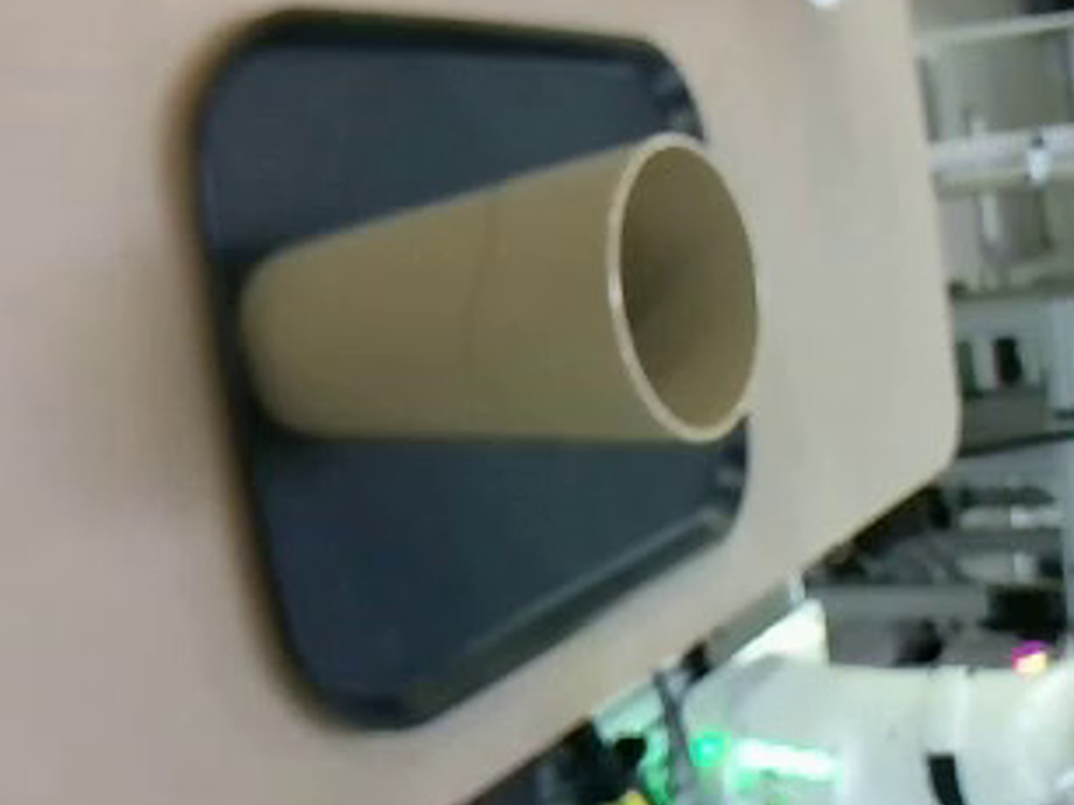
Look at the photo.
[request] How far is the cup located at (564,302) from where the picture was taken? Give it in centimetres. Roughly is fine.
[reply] Its depth is about 32 cm.
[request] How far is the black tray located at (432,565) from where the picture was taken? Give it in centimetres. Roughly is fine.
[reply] Its depth is about 49 cm.
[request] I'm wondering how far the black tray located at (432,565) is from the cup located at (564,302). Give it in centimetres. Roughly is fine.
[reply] Approximately 19 cm.
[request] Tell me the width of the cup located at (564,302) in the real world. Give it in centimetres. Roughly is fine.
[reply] Around 7 cm, I'd say.
